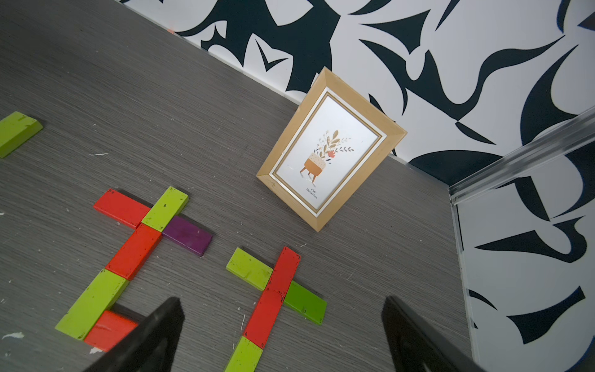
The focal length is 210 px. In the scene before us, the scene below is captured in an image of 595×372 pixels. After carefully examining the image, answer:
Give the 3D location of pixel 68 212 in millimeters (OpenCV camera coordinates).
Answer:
(-287, 31, 274)

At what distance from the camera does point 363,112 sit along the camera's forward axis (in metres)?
0.285

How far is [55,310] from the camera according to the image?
0.227 m

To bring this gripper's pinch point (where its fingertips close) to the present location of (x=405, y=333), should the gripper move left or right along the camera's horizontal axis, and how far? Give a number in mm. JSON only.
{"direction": "right", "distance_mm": 44}

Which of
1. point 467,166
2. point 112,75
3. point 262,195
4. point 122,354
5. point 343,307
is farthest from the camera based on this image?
point 467,166

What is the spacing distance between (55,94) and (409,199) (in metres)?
0.705

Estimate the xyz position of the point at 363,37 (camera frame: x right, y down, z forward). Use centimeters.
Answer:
(15.3, -27.7, 41.2)

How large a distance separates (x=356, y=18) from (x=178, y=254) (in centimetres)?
48.8

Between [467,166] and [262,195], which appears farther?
[467,166]

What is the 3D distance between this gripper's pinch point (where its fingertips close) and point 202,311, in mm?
218

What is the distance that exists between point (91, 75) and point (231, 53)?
28.3 centimetres

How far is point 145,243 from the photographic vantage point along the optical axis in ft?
0.868

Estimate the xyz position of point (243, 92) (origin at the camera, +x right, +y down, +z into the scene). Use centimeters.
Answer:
(-10.0, -20.7, 48.3)

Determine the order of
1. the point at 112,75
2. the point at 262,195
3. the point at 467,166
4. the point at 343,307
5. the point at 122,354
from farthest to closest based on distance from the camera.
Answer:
the point at 467,166 > the point at 112,75 > the point at 262,195 > the point at 343,307 > the point at 122,354

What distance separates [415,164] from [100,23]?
32.07 inches

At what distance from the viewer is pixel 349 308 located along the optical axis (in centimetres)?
31.6

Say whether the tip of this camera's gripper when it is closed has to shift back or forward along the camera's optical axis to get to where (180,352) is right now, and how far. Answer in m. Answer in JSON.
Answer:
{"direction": "forward", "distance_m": 0.142}

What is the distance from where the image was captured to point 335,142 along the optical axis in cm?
31.3

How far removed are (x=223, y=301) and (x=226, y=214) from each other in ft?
0.379

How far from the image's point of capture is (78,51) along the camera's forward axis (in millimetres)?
407

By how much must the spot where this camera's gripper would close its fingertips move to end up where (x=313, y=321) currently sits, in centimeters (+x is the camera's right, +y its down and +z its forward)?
(3.6, 11.9, 18.9)

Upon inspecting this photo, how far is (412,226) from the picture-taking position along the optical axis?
0.440m

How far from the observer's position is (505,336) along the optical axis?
0.358 metres

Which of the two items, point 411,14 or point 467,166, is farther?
point 467,166

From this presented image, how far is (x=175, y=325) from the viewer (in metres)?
0.088

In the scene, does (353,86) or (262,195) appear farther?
(353,86)

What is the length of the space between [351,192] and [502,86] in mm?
361
